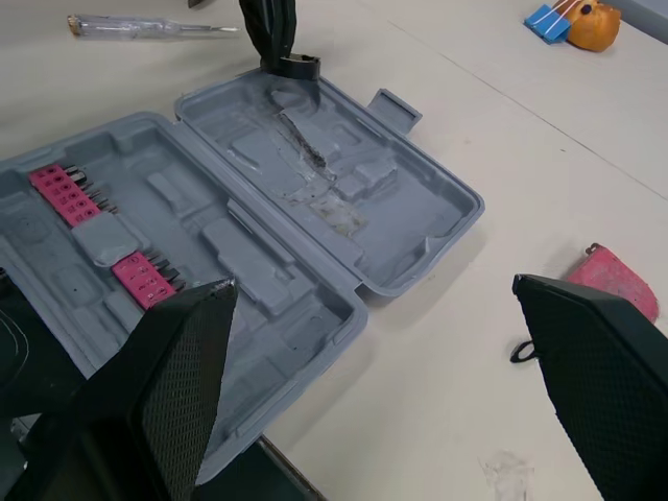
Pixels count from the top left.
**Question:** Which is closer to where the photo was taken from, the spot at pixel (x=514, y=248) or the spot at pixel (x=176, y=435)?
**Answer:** the spot at pixel (x=176, y=435)

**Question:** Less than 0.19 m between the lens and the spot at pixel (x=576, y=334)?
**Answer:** yes

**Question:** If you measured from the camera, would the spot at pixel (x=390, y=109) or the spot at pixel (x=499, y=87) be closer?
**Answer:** the spot at pixel (x=390, y=109)

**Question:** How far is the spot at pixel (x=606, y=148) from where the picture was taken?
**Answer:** 0.407 m

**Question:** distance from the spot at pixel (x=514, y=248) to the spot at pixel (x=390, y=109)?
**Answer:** 0.138 m

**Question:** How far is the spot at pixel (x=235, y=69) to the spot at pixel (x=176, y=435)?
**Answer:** 0.336 m

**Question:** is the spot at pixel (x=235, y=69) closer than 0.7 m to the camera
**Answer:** yes

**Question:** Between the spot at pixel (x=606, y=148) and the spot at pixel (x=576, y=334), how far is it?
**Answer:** 0.417 m

